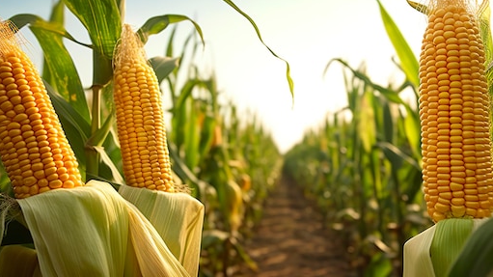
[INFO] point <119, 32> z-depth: 67.0 cm
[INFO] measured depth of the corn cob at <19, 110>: 55.3 cm
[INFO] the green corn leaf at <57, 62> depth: 73.3 cm
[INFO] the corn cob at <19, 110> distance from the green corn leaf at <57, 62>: 19.3 cm
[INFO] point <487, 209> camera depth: 54.4 cm
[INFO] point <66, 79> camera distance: 73.5 cm
